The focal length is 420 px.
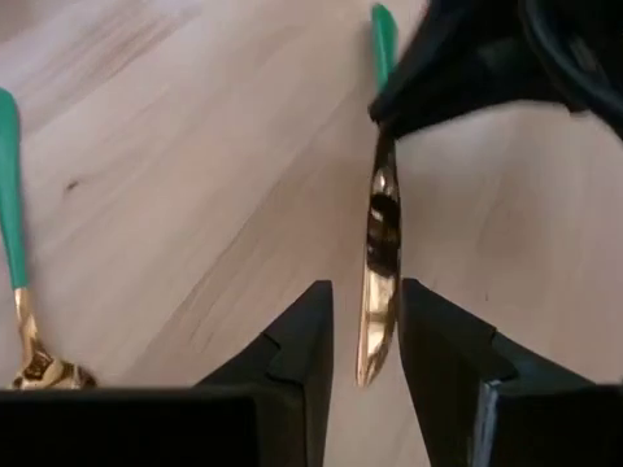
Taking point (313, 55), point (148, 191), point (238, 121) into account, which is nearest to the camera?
point (148, 191)

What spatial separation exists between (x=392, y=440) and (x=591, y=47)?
0.537ft

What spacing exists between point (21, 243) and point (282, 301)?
0.098m

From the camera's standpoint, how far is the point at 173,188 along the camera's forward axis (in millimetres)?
180

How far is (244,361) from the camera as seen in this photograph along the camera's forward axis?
0.066 metres

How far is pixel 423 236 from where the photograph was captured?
19.5cm

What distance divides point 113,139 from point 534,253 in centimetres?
20.4

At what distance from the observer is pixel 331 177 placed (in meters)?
0.201

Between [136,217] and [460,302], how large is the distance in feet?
0.461

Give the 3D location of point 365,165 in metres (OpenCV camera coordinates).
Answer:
(0.027, -0.034, 0.208)

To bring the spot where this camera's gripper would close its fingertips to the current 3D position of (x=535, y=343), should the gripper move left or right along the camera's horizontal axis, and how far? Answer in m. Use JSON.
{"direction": "right", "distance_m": 0.084}

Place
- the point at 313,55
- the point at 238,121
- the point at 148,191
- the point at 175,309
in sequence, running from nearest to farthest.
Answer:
the point at 175,309, the point at 148,191, the point at 238,121, the point at 313,55

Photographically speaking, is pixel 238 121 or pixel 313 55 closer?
pixel 238 121

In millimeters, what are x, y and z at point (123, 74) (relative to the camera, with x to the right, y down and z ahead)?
(-90, -77, 205)

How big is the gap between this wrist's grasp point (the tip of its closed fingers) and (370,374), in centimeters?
6.2

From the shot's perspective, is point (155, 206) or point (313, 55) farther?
point (313, 55)

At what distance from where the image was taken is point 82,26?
21.5 centimetres

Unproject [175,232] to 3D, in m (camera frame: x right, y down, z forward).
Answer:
(-0.054, 0.000, 0.171)

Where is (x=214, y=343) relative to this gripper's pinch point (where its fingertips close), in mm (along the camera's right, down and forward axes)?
(-49, 21, 45)

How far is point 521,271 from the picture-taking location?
197 mm

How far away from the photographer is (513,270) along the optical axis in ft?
0.643

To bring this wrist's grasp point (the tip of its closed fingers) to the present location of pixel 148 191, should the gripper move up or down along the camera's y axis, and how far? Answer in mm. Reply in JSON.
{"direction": "up", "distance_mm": 36}

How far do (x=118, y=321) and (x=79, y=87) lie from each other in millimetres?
115

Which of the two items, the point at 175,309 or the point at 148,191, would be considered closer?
the point at 175,309

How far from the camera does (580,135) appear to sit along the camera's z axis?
10.12 inches

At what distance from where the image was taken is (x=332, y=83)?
0.232 m

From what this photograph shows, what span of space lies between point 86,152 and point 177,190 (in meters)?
0.042
